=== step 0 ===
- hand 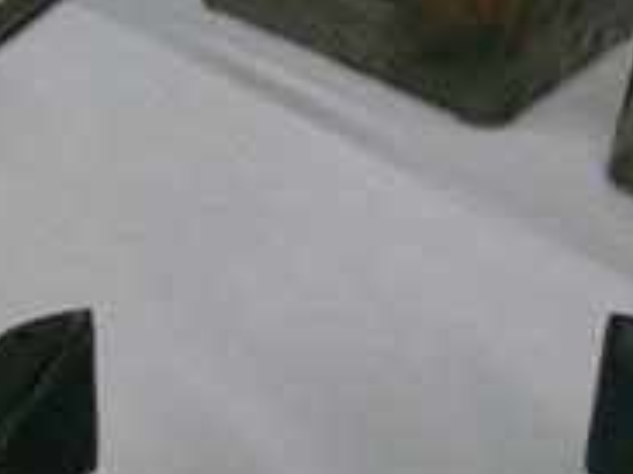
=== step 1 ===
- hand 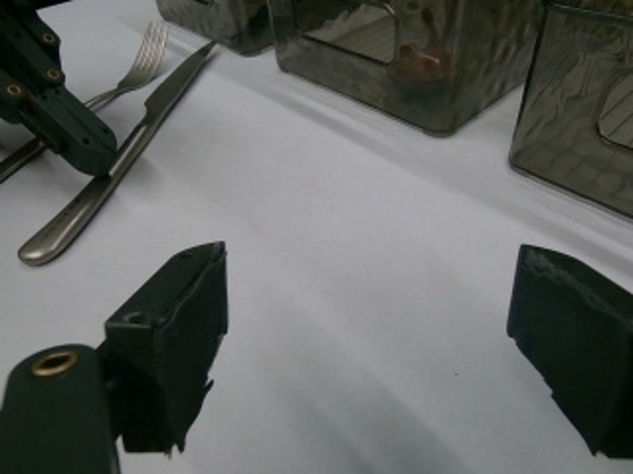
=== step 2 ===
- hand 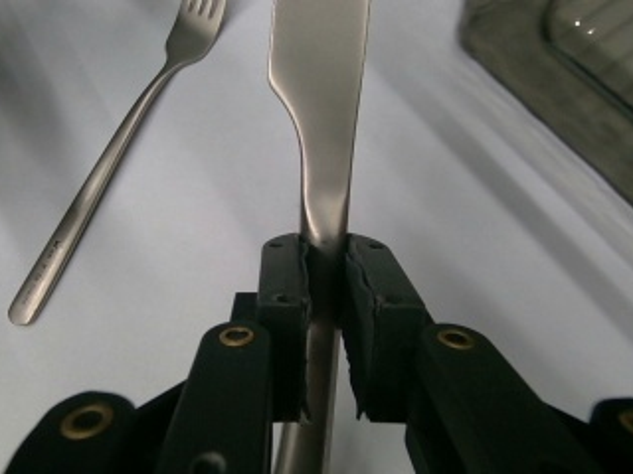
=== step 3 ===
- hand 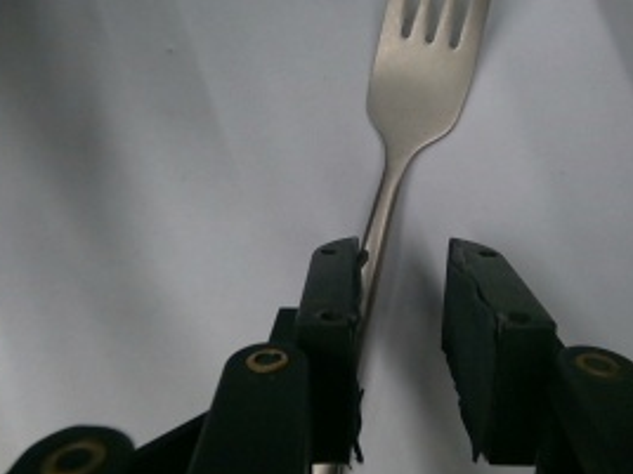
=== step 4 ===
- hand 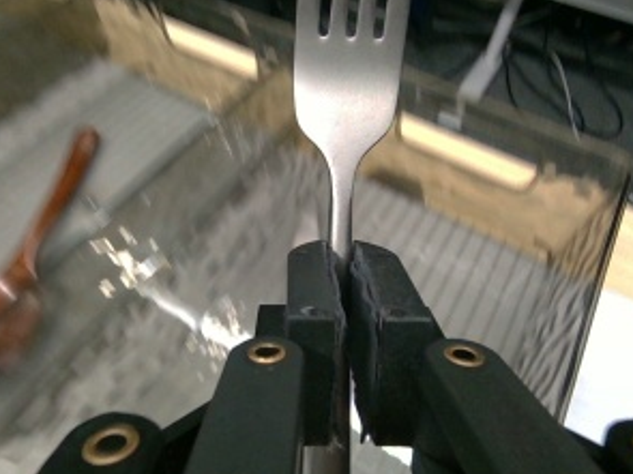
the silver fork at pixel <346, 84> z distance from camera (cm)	12.7
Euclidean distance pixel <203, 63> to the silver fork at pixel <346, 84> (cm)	24.2
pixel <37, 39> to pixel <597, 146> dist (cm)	35.9
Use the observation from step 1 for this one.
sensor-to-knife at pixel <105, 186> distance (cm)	22.9
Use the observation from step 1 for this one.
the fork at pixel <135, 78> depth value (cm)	32.5
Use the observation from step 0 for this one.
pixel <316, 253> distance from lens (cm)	20.2
